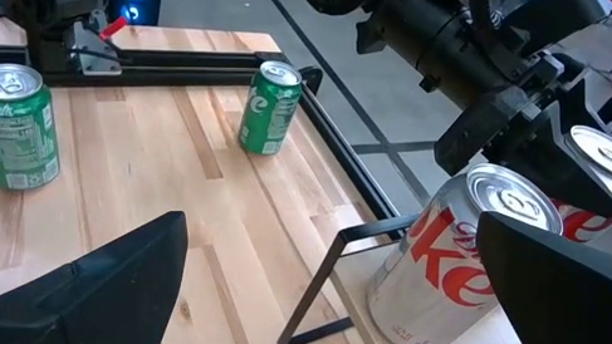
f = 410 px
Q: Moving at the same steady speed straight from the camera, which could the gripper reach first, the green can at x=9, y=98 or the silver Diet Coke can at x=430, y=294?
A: the silver Diet Coke can
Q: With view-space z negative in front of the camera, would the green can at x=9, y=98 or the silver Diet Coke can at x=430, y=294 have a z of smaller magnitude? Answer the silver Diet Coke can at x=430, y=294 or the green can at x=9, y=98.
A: the silver Diet Coke can
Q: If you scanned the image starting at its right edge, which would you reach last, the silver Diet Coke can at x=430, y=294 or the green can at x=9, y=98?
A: the green can
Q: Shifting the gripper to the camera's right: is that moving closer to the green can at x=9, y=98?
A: no
